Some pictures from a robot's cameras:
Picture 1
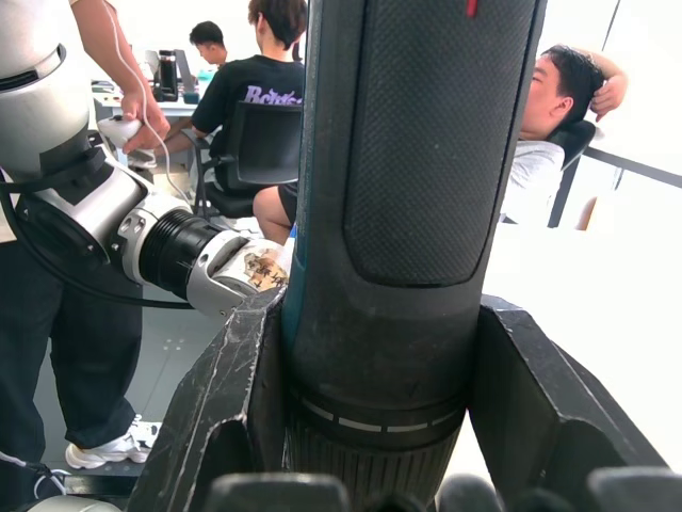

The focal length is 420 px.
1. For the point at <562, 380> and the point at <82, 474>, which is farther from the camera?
The more distant is the point at <82, 474>.
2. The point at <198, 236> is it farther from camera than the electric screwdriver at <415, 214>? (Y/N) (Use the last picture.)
Y
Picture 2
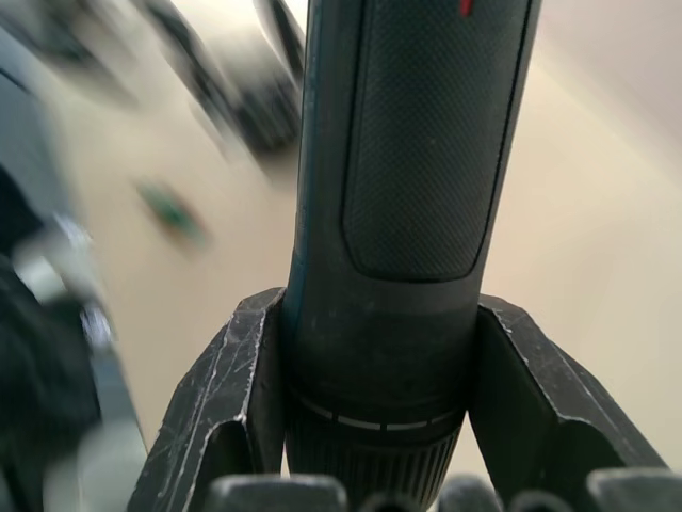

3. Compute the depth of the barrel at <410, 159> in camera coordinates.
6.0cm.
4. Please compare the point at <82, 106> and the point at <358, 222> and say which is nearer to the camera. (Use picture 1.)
The point at <358, 222>, by the look of it.
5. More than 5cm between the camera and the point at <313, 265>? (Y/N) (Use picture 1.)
Y
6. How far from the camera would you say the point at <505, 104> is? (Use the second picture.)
It's 6.2cm away.
